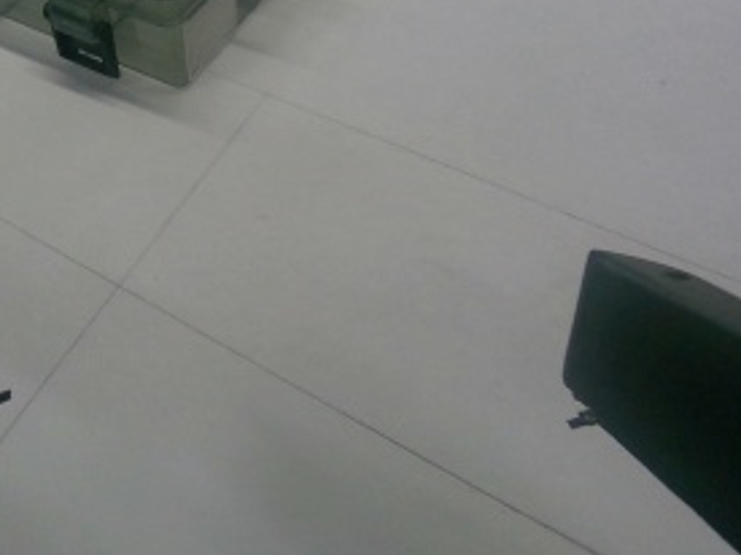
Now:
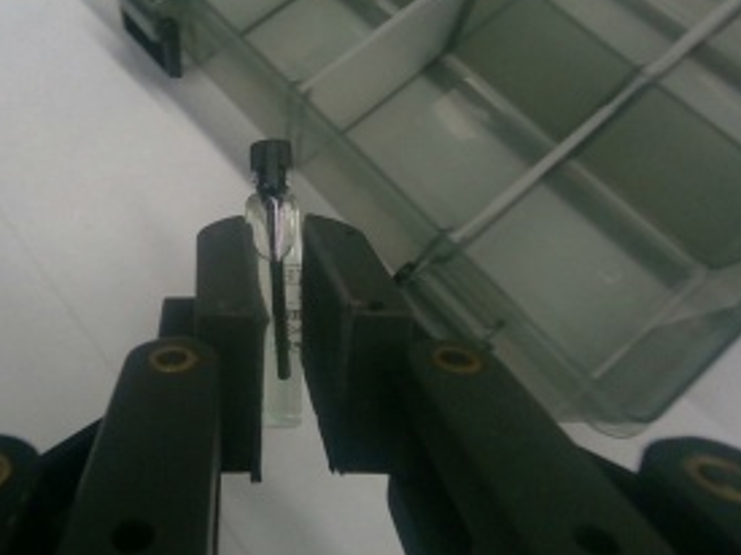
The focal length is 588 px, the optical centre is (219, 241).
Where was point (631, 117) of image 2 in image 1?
out of view
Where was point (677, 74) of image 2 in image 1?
out of view
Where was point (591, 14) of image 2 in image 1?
out of view
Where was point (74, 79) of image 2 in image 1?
out of view
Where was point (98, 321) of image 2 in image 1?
out of view
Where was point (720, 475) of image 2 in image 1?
on the gripper
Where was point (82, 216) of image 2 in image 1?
out of view
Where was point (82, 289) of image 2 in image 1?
out of view
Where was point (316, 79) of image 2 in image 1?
out of view
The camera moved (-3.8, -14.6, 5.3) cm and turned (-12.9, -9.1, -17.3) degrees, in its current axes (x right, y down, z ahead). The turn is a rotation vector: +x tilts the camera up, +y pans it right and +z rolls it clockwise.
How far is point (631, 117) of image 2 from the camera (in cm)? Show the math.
In image 1: out of view, so can't triangulate
Estimated depth ≈ 14.2 cm
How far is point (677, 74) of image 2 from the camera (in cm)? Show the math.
In image 1: out of view, so can't triangulate
Estimated depth ≈ 17.6 cm
